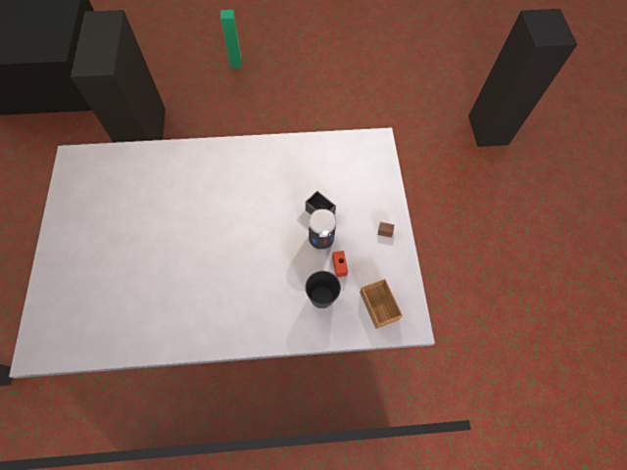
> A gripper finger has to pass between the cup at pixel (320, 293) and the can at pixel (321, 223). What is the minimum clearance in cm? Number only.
9.4
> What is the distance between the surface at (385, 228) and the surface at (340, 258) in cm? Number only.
16.1
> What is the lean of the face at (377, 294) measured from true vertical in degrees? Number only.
90
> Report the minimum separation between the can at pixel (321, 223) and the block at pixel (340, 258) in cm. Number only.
2.8
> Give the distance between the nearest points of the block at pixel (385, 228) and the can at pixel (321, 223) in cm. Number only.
12.6
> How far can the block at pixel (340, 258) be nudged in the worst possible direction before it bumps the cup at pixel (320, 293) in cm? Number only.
3.0
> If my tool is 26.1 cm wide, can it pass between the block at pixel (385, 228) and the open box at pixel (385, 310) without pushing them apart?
No
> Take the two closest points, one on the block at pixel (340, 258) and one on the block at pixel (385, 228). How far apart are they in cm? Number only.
12.1
